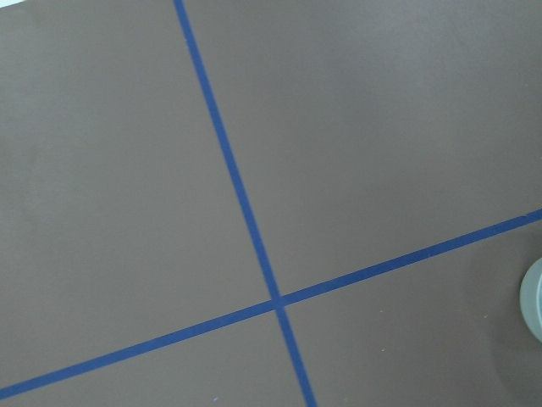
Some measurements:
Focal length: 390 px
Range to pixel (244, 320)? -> 15.3 in.
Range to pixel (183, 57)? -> 16.6 in.
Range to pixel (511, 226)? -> 15.8 in.
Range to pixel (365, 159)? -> 16.1 in.
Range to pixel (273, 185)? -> 16.0 in.
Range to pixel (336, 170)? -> 16.1 in.
